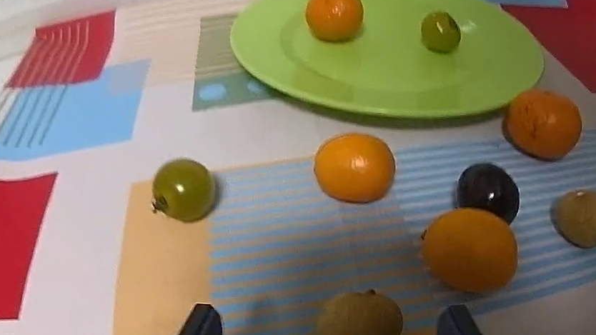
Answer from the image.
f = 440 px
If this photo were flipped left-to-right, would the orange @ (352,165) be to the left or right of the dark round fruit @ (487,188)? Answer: right
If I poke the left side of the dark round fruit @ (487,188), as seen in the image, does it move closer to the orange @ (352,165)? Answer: no
